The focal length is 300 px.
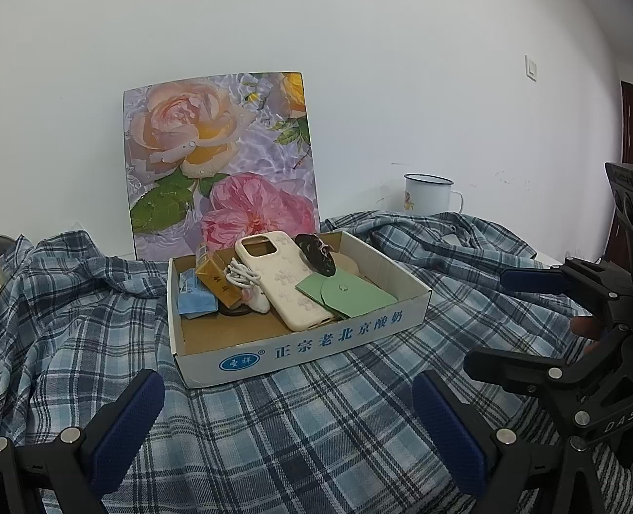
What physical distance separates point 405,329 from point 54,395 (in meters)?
0.341

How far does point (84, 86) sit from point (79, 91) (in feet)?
0.037

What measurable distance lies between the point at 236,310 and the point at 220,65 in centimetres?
42.3

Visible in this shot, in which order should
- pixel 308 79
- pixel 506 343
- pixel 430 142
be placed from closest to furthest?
pixel 506 343 < pixel 308 79 < pixel 430 142

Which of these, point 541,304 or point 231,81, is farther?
point 231,81

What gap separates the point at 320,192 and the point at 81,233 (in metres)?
0.449

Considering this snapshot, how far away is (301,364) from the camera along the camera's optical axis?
0.242 metres

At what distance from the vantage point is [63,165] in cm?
36.1

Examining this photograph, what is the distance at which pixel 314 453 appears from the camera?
0.540 ft

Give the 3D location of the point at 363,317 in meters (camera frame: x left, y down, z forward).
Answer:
(-0.039, 0.049, 0.242)

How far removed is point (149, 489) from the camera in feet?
0.399

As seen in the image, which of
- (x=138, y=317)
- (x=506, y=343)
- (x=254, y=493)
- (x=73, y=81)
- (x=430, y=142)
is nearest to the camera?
(x=254, y=493)

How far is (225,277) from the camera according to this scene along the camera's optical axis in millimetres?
276

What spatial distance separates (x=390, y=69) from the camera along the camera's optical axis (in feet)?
1.832

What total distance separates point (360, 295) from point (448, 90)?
2.144 feet

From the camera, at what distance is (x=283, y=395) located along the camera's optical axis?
209 mm

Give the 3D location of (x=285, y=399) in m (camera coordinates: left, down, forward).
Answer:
(0.022, 0.106, 0.205)

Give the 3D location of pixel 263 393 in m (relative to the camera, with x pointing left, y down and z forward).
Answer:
(0.040, 0.105, 0.210)

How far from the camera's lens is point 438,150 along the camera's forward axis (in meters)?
0.686

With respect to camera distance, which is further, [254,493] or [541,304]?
[541,304]

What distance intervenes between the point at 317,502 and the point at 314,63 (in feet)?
2.073

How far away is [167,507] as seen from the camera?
112 mm

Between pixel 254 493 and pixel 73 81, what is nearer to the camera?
pixel 254 493
